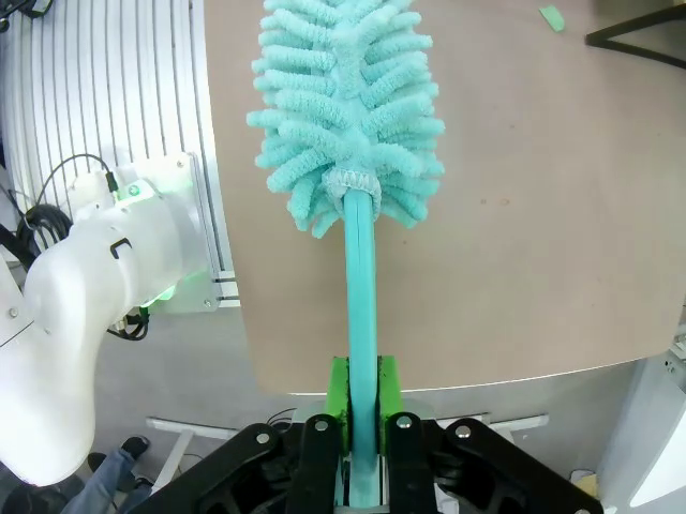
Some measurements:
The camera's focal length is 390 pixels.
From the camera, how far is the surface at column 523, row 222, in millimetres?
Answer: 371 millimetres.
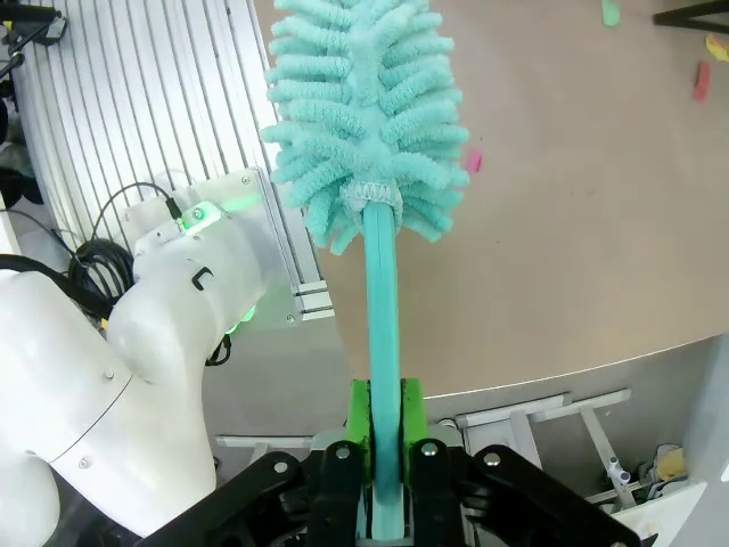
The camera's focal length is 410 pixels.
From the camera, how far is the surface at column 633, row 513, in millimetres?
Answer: 954 millimetres.
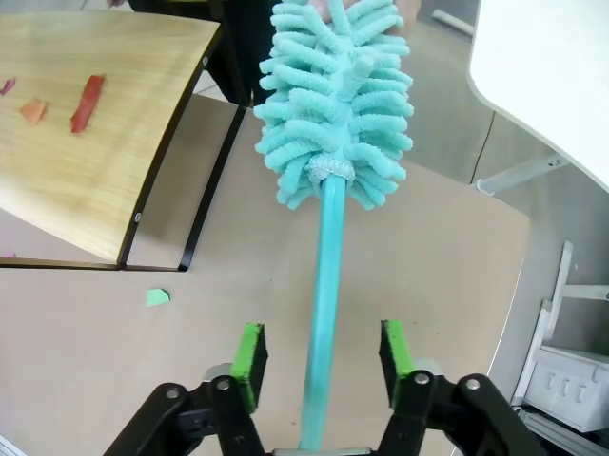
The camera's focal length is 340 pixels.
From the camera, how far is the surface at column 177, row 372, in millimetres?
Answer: 360 millimetres.
